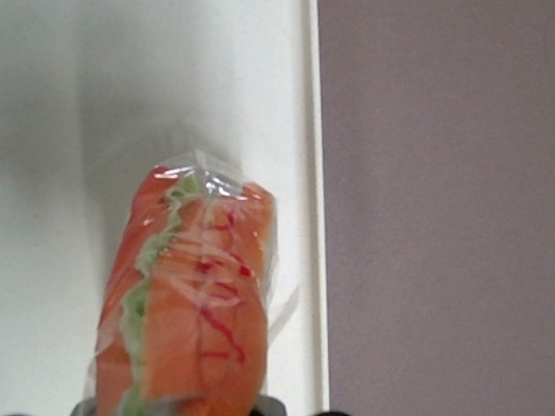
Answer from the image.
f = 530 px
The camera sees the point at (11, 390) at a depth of 9.4 in.
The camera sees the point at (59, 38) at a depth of 8.5 in.
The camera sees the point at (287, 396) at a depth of 10.2 in.
